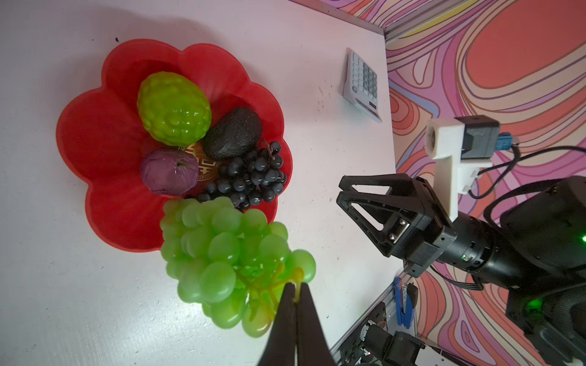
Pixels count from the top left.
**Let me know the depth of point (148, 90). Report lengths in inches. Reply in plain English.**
The camera is separated from point (148, 90) by 8.3 inches.

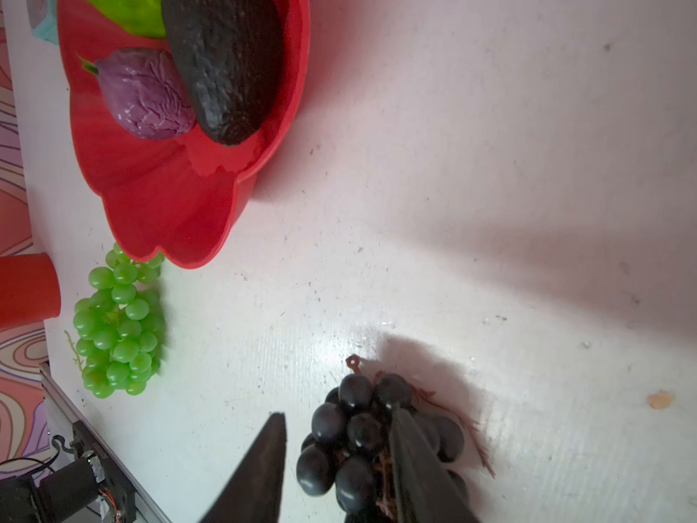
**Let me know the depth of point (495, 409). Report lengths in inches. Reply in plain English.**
The camera is separated from point (495, 409) by 5.6 inches.

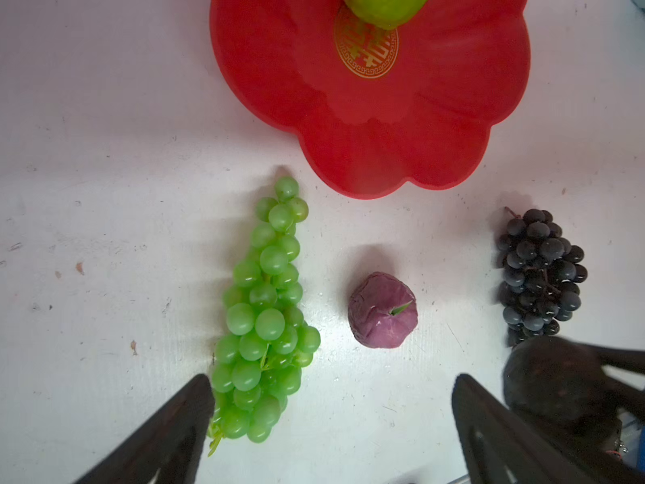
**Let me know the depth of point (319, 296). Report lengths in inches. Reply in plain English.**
The camera is separated from point (319, 296) by 9.6 inches.

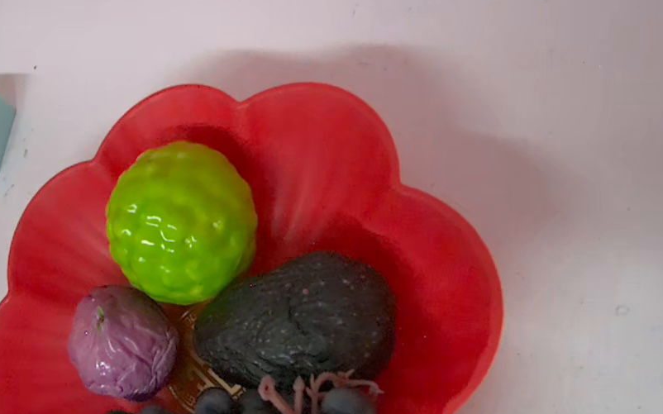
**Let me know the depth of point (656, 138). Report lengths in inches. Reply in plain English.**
The camera is separated from point (656, 138) by 11.9 inches.

